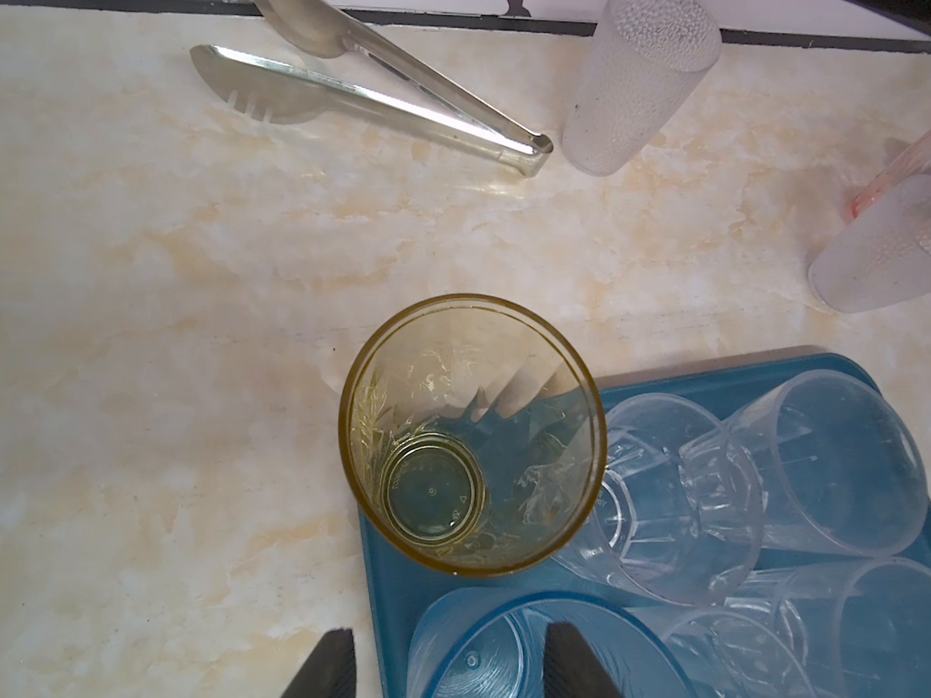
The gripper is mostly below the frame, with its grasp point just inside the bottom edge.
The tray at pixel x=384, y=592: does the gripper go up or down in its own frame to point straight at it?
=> Down
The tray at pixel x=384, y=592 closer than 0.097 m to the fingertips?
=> No
